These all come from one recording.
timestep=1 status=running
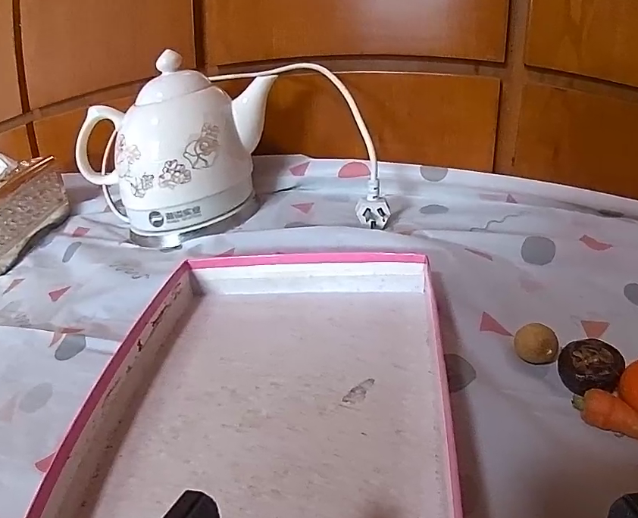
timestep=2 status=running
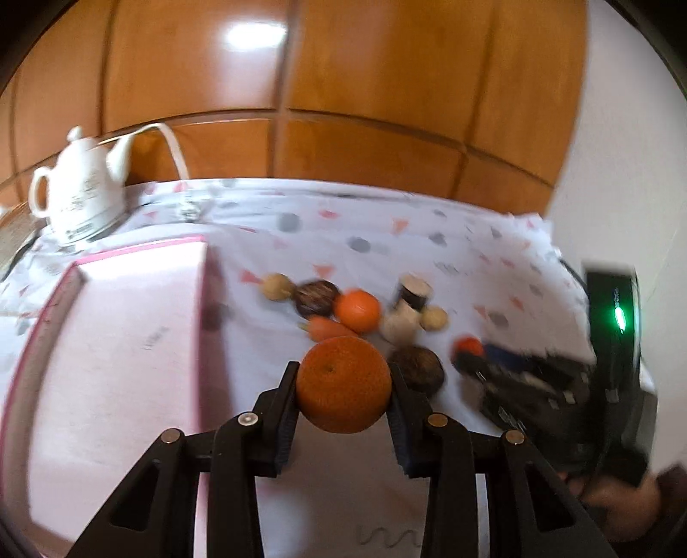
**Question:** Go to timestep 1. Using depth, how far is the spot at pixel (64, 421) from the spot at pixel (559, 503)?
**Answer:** Roughly 290 millimeters

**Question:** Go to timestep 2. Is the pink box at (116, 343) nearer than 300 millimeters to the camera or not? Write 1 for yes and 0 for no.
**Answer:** 1

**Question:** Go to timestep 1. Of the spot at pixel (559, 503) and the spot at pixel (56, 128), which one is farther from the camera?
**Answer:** The spot at pixel (56, 128)

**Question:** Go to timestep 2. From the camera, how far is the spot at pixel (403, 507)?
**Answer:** Roughly 117 millimeters

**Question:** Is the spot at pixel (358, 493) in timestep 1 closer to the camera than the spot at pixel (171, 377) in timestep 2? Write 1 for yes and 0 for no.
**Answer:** 0

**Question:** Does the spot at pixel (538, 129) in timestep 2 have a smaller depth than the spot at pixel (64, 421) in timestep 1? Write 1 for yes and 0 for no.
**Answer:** 0

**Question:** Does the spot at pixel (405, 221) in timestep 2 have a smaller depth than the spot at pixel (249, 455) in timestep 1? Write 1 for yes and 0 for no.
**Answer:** 0

